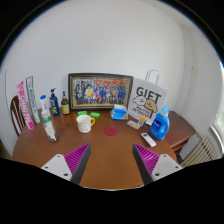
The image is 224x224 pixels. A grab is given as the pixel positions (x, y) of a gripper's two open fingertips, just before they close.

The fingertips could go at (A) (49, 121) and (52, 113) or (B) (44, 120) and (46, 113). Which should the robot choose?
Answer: B

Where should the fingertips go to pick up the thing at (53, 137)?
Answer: [[39, 117], [52, 115]]

